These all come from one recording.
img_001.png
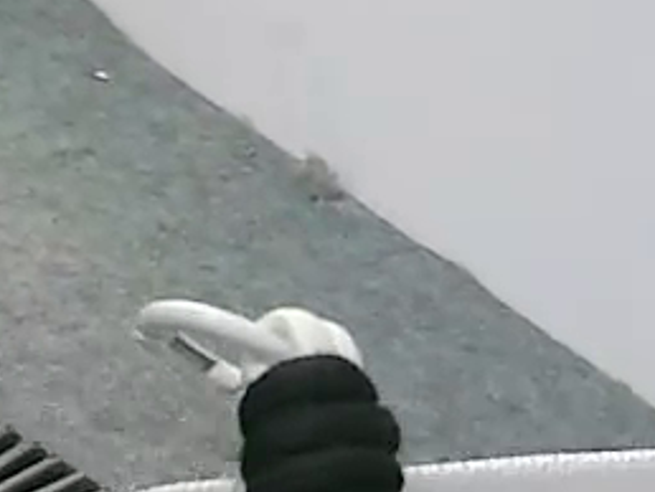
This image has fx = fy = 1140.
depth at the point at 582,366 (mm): 546
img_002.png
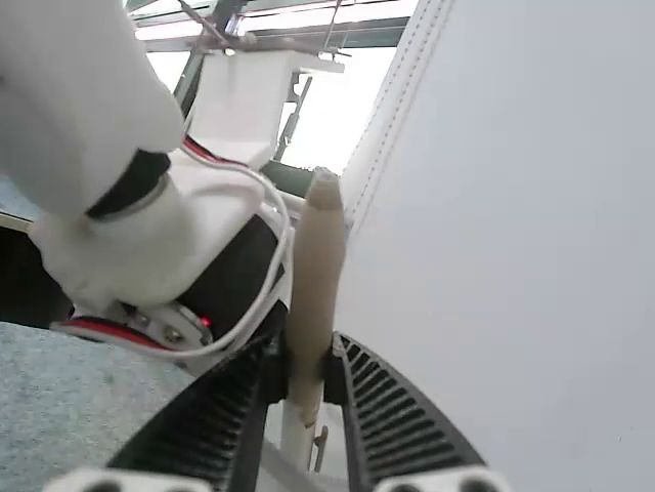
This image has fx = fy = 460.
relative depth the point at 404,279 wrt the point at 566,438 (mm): 144
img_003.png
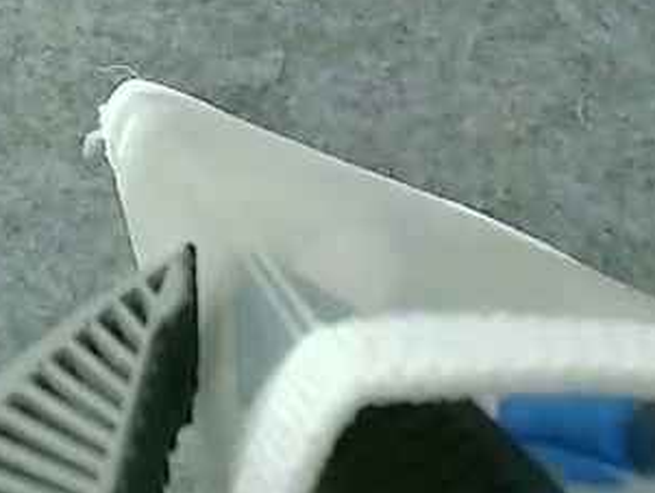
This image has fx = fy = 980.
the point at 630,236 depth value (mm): 293
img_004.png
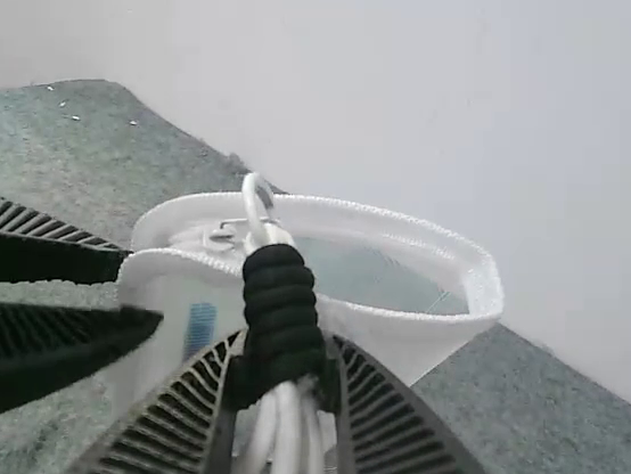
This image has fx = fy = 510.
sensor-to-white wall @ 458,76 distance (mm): 447
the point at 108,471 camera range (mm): 78
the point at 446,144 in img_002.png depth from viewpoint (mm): 564
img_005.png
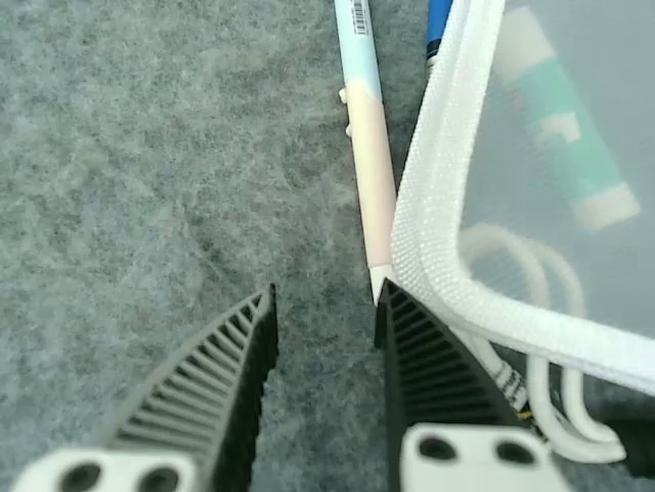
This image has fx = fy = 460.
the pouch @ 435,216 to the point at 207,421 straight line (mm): 87
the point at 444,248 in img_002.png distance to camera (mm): 519
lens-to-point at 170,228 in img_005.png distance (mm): 164
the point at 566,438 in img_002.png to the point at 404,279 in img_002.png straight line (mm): 224
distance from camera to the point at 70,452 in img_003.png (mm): 93
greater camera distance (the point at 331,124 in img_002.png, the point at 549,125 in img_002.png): point at 331,124 in img_002.png
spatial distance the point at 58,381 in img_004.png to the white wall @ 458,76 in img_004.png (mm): 404
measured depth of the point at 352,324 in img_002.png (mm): 562
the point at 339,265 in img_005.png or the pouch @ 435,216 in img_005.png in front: pouch @ 435,216 in img_005.png
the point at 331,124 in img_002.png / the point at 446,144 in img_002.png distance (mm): 416
